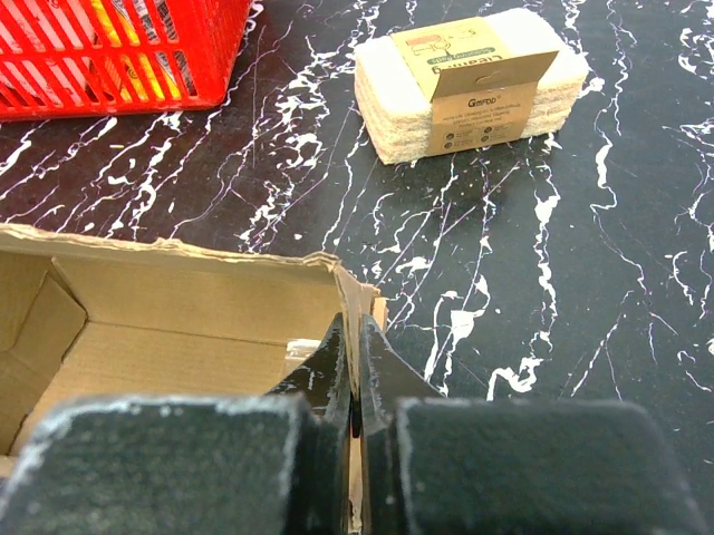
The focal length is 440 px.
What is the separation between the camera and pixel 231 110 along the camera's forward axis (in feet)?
1.262

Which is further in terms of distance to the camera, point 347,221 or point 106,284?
point 347,221

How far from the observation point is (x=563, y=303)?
254mm

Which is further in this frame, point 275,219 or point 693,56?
point 693,56

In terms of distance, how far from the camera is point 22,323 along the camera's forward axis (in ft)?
0.706

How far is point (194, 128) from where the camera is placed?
1.223 feet

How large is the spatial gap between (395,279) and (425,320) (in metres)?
0.034

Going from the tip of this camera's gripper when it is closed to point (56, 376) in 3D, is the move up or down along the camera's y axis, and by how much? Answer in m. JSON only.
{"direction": "down", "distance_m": 0.038}

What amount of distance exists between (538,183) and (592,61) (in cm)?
17.7

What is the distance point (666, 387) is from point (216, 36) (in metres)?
0.395

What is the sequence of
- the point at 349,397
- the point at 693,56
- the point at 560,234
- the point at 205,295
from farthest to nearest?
the point at 693,56 > the point at 560,234 > the point at 205,295 > the point at 349,397

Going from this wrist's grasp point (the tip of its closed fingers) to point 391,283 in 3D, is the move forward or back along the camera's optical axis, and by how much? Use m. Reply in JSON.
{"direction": "forward", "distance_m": 0.120}

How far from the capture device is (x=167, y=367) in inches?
9.61

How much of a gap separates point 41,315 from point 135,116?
23.4 cm

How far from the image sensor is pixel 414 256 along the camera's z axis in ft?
0.919

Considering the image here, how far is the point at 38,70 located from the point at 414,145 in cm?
30.0

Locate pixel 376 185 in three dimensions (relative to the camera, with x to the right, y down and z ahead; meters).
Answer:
(0.011, -0.063, 0.320)

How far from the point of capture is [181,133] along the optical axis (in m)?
0.371

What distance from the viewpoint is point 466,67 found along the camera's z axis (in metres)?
0.262

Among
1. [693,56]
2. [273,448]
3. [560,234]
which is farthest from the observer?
[693,56]

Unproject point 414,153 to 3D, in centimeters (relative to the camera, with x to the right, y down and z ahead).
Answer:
(3.9, -8.8, 32.4)

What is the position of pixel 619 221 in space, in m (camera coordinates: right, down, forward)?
(0.171, -0.034, 0.287)

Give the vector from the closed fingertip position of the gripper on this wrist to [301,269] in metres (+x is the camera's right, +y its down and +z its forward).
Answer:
(-0.024, -0.021, 0.043)

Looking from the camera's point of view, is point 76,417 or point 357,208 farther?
point 357,208

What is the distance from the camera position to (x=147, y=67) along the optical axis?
1.126 ft

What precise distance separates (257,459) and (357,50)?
1.179 feet

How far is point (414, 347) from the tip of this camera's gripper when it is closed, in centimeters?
10.2
